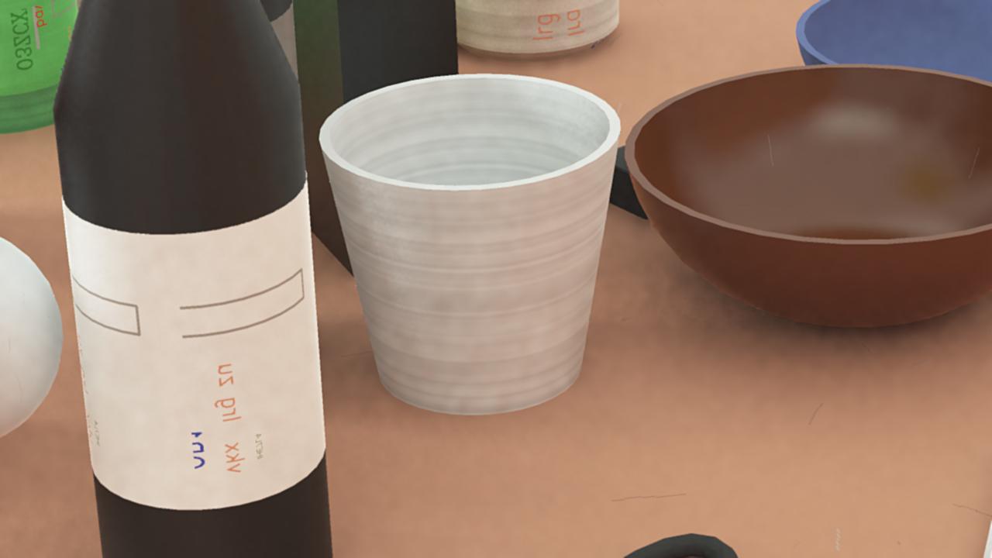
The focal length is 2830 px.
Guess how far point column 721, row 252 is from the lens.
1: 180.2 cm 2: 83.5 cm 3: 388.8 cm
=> 2
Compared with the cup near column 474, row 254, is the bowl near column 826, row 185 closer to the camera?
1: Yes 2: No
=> 2
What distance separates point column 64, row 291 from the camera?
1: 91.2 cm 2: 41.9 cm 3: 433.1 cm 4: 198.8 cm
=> 1
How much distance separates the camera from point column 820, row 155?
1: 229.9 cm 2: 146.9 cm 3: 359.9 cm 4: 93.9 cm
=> 4
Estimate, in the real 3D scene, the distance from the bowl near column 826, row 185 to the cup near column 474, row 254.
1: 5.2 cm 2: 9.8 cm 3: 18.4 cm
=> 3
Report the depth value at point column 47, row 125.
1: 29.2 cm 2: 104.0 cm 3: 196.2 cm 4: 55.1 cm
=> 2
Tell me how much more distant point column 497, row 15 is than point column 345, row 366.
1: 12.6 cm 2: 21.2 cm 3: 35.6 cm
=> 2
